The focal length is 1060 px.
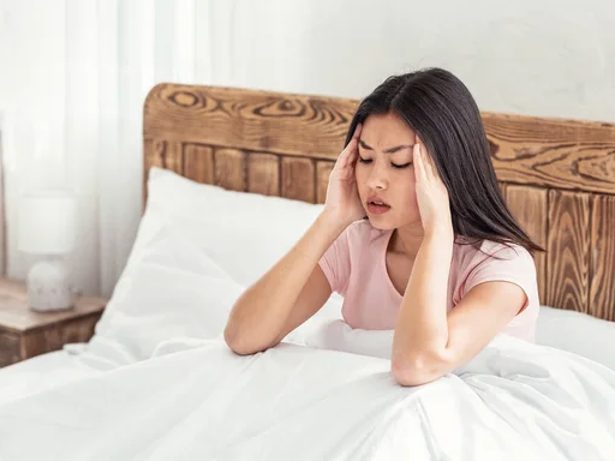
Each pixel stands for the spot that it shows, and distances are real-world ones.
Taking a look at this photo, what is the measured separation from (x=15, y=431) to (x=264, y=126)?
1.12 meters

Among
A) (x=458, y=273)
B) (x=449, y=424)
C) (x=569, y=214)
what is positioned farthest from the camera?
(x=569, y=214)

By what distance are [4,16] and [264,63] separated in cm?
86

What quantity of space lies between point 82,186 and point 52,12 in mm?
502

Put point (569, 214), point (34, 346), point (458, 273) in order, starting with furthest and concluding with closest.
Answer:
point (34, 346)
point (569, 214)
point (458, 273)

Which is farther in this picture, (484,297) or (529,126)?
(529,126)

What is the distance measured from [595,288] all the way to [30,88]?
1737 millimetres

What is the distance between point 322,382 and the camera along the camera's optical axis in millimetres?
1632

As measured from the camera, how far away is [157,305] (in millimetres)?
2426

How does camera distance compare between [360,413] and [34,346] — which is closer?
[360,413]

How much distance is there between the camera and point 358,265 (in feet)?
6.35

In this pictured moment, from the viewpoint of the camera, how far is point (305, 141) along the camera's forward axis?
8.31ft

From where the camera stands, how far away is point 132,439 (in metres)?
1.66

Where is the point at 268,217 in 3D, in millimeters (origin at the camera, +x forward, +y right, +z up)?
(2440, -90, 29)

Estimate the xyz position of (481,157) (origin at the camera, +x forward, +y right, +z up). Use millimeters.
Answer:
(1769, 289, 121)

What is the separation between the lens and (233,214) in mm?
2488

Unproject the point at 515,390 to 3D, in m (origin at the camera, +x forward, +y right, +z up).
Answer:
(1.63, 0.32, -0.25)

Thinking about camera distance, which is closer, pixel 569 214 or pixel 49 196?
pixel 569 214

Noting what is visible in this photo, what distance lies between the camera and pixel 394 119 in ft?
5.73

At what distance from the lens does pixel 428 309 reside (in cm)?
162

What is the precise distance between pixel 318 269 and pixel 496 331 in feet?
1.30

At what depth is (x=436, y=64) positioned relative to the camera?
97.0 inches

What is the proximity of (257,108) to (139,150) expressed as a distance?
0.50 m
